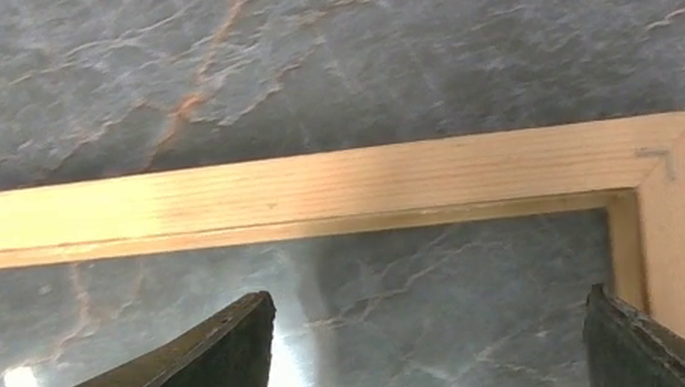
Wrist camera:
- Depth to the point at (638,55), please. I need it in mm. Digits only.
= 154
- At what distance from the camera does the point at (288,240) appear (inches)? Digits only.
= 6.9
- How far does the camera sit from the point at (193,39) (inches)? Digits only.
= 7.2
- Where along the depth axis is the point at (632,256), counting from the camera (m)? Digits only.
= 0.143
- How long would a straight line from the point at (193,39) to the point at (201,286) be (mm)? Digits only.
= 65
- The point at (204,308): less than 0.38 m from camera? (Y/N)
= Y
